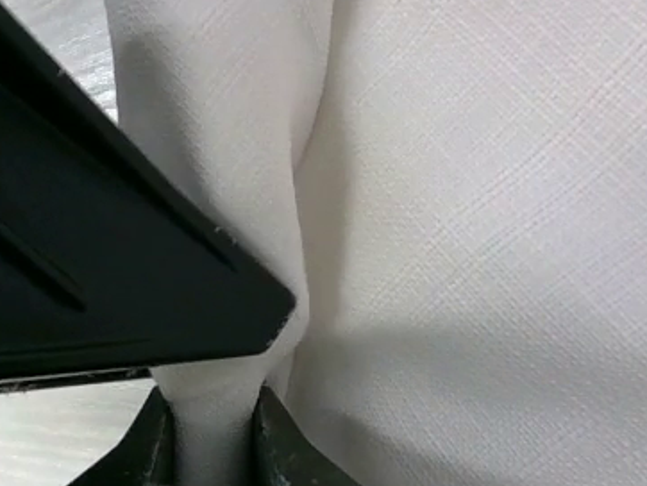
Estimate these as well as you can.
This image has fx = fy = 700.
Say the depth of the spot at (109, 469). Report lengths in inches. Roughly is fine. Tell me briefly. Answer: Roughly 4 inches from the viewpoint.
i need the depth for the spot at (453, 206)
Report lengths in inches. Roughly is fine. Answer in a sentence. Answer: That's 5 inches.
Depth to the spot at (481, 177), please. Report lengths in inches. Roughly is fine. Tell me briefly. Answer: Around 5 inches.
The spot at (454, 217) — depth in inches? Roughly is fine. Answer in a sentence. Answer: I'd estimate 5 inches.
